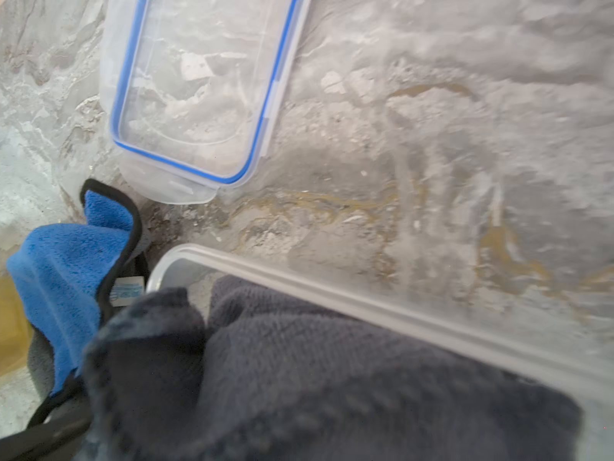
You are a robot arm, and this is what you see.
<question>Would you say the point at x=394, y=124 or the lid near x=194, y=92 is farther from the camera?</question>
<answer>lid near x=194, y=92</answer>
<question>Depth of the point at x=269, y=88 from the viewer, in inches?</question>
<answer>6.8</answer>
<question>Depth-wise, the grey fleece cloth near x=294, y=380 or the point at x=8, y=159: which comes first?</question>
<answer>grey fleece cloth near x=294, y=380</answer>
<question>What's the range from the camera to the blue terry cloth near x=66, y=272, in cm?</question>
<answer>14.5</answer>
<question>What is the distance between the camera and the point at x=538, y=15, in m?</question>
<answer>0.135</answer>
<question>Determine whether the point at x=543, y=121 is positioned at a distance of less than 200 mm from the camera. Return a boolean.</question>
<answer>true</answer>
